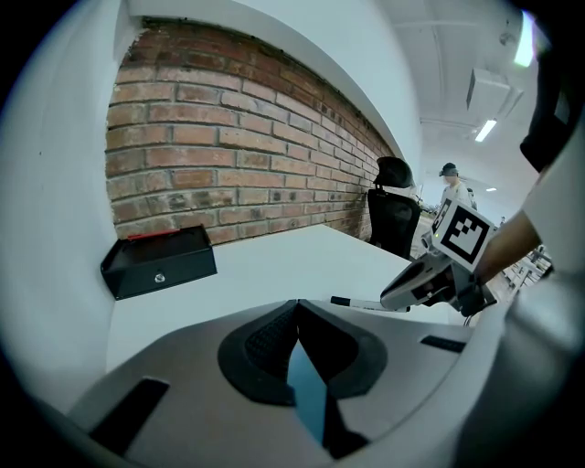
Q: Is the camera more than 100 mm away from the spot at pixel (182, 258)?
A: Yes.
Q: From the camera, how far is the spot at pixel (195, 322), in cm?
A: Approx. 17.5 cm.
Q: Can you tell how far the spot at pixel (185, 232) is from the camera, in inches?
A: Approx. 12.2 in.
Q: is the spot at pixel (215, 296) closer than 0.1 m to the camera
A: No.
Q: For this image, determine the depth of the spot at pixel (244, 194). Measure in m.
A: Approx. 0.418 m.
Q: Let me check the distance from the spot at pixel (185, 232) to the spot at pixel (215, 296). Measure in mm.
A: Approx. 198 mm.
